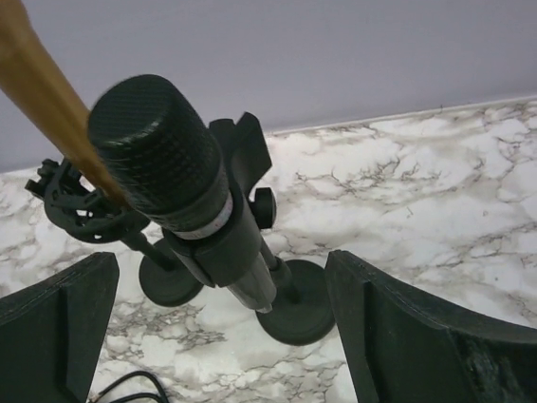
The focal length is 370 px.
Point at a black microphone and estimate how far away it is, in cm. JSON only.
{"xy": [154, 143], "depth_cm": 12.4}
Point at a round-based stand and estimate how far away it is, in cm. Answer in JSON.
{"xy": [302, 318], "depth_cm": 45.9}
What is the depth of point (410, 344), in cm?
8.0
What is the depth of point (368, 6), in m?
0.430
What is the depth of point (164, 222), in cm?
15.8
